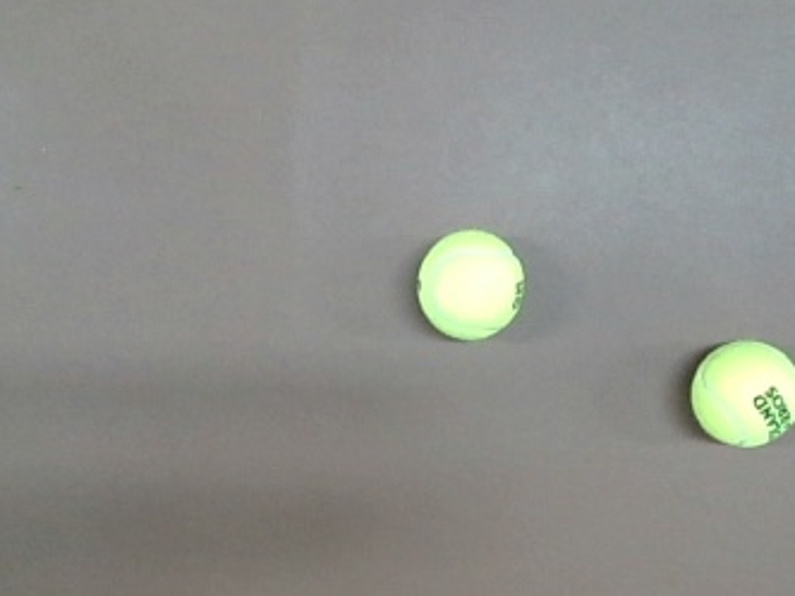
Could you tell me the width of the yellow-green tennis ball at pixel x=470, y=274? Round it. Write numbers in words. seven centimetres
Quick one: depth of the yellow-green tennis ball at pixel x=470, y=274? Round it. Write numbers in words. fifty-seven centimetres
